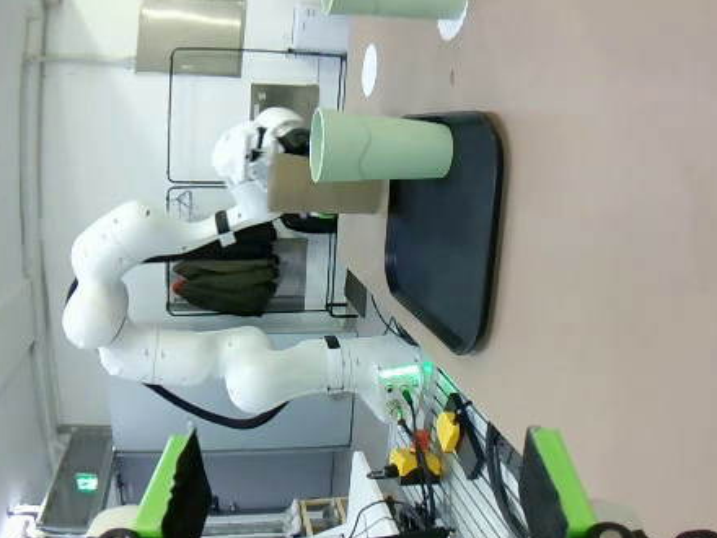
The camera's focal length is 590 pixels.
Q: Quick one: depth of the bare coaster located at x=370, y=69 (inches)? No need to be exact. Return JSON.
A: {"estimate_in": 41}
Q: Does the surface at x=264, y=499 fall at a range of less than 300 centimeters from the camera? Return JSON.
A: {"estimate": false}
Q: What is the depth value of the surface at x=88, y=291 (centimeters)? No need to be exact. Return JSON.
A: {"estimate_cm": 100}
